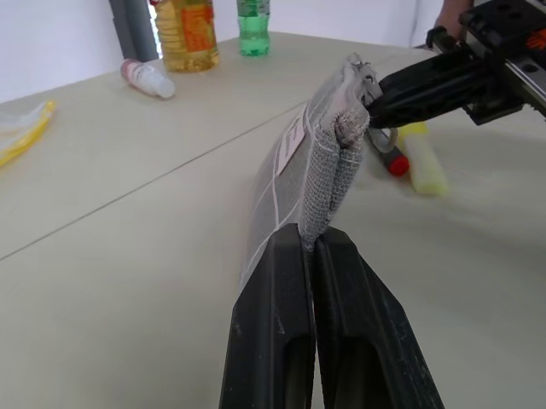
In camera coordinates, the red marker at (387, 158) has a depth of 29.1 centimetres.
The estimated depth of the pale yellow highlighter at (422, 158) from the camera is 29.5 centimetres.
The camera's distance to point (167, 69) comes out to 58.9 centimetres.
The range from the camera to point (409, 169) is 29.2 centimetres.
Comparing point (512, 20) with point (443, 65), the nearer to the camera is point (512, 20).
Of point (49, 123) and point (415, 197), the camera is farther from point (49, 123).
The scene depth at point (426, 176) is 27.8 centimetres.
